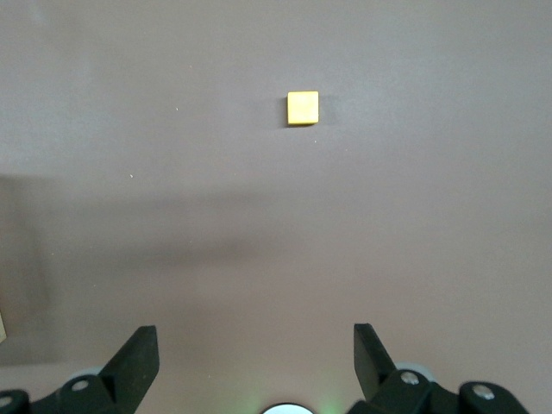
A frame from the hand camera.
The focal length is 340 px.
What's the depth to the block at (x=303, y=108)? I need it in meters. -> approximately 0.557 metres
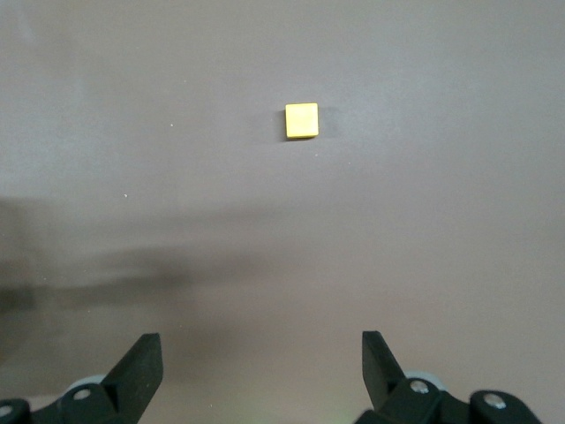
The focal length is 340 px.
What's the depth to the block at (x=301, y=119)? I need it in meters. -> approximately 0.547 metres
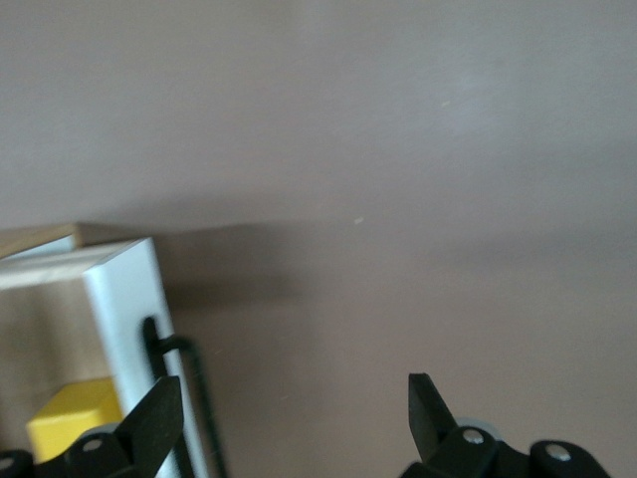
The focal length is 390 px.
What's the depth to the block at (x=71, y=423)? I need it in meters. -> approximately 0.283 metres
